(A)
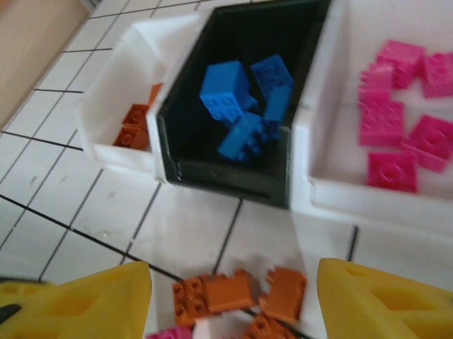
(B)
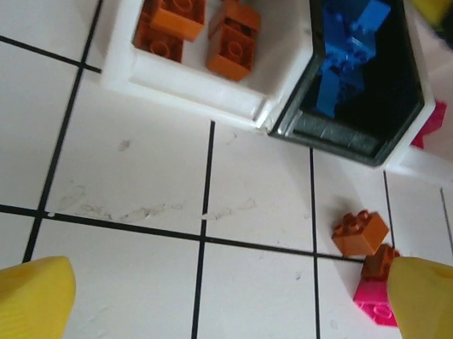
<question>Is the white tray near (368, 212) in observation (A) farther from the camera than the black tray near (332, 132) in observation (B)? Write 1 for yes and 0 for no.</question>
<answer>0</answer>
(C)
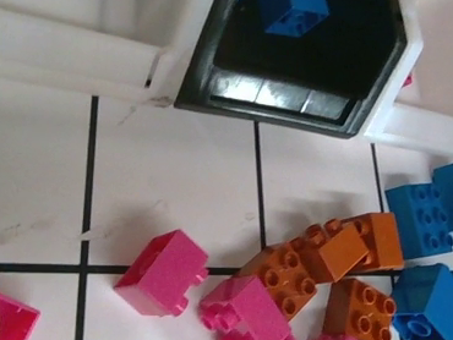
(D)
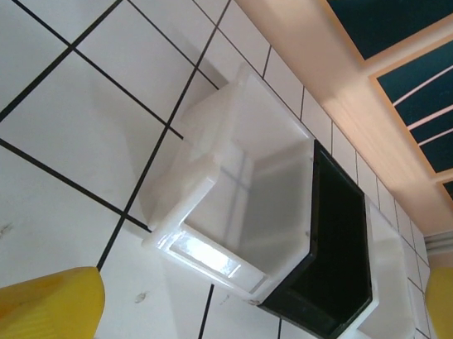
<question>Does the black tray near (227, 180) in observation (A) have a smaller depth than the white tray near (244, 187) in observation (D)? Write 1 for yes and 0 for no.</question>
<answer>1</answer>
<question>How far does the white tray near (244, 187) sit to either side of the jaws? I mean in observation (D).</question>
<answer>1.8 centimetres left</answer>
